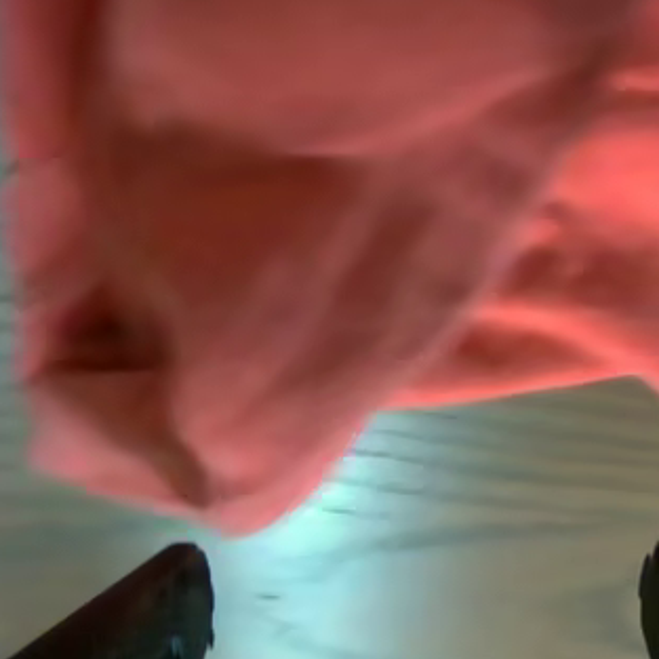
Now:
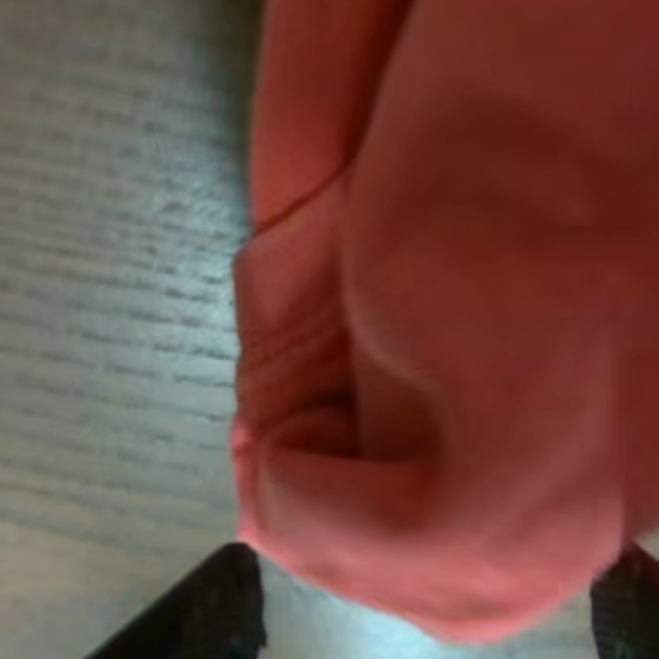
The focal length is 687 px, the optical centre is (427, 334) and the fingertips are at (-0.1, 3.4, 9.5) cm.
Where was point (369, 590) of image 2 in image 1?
[142, 487]
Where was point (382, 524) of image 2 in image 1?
[143, 422]
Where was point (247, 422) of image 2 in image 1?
[30, 353]
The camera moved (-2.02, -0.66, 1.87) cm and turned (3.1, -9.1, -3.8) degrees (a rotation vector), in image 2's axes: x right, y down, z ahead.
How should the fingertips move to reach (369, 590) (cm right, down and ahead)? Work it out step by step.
In image 1: (142, 487)
Lens distortion: small
Corrected for the turn = (142, 487) rotated by (-3.1, 9.1, 3.8) degrees = (250, 502)
Disparity in x = 250 - 369 = -119 px
Pixels from centre = 250 - 427 = -177 px
Depth = (focal length · move right - pixels from centre · move ahead) / disparity = (687 · (-2.02) - (-177) · 1.87) / (-119) = (-1387.74 - (-330.99)) / (-119) = -1056.75 / (-119) = 8.9 cm
Right of the camera = (x - centre x) · depth / focal length = (369 - 427) · 8.9 / 687 = -0.8 cm
Down from the camera = (y - centre y) · depth / focal length = (590 - 334) · 8.9 / 687 = 3.3 cm
Offset = (right, down, depth) - fingertips = (-0.8, 3.3, 8.9) - (-0.1, 3.4, 9.5) = (-0.7, -0.1, -0.6) cm
Between the fingers? yes
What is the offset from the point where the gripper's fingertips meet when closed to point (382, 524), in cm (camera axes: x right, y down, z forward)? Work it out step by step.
In image 1: (143, 422)
Lens distortion: small
Corrected for the turn = (143, 422) rotated by (-3.1, 9.1, 3.8) degrees = (256, 440)
Disparity in x = 256 - 382 = -126 px
Pixels from centre = 256 - 427 = -171 px
Depth = (focal length · move right - pixels from centre · move ahead) / disparity = (687 · (-2.02) - (-171) · 1.87) / (-126) = (-1387.74 - (-319.77)) / (-126) = -1067.97 / (-126) = 8.5 cm
Right of the camera = (x - centre x) · depth / focal length = (382 - 427) · 8.5 / 687 = -0.6 cm
Down from the camera = (y - centre y) · depth / focal length = (524 - 334) · 8.5 / 687 = 2.4 cm
Offset = (right, down, depth) - fingertips = (-0.6, 2.4, 8.5) - (-0.1, 3.4, 9.5) = (-0.5, -1.0, -1.0) cm
Between the fingers? maybe
